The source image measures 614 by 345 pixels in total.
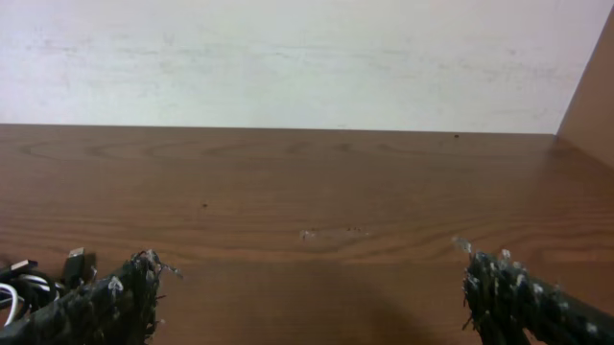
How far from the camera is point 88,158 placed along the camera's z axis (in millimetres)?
490

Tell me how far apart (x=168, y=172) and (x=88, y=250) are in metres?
0.16

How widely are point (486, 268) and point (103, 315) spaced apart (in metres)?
0.10

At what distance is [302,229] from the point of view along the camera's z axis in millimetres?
368

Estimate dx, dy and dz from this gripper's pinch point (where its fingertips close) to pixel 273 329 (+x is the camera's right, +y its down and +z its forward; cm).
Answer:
(-2.5, 9.8, 16.5)

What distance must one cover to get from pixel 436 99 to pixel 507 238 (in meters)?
0.32

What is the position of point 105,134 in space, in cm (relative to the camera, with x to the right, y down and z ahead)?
(-36.3, -6.6, 56.5)

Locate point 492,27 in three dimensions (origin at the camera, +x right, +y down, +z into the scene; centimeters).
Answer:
(33.0, -25.1, 53.9)

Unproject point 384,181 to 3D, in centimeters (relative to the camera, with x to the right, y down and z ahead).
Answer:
(12.0, 1.6, 46.7)

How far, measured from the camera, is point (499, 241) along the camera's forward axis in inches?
14.30

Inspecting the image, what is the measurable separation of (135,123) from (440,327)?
0.60 meters

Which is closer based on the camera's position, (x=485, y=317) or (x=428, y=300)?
(x=485, y=317)

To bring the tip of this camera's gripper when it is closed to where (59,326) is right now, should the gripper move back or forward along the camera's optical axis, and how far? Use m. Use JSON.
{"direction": "back", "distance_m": 0.033}

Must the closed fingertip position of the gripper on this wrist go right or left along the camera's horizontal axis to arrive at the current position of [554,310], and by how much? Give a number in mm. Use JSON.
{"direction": "right", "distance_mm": 52}

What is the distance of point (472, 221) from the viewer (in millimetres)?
393

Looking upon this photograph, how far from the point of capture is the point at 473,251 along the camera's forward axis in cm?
34.7

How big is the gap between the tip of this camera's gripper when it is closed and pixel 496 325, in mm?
53

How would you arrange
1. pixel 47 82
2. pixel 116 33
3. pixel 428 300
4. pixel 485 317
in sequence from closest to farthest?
1. pixel 485 317
2. pixel 428 300
3. pixel 116 33
4. pixel 47 82

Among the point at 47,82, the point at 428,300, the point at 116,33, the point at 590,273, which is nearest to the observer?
the point at 428,300

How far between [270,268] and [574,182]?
0.50 m

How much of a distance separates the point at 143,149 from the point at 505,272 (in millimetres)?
548

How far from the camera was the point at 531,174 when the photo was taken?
0.50m

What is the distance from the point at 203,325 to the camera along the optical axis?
260 millimetres

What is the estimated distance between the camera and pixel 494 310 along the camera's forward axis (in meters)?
0.08

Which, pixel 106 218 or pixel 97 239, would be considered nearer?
pixel 97 239

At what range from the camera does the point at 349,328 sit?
0.860 ft

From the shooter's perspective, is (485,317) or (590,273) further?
(590,273)
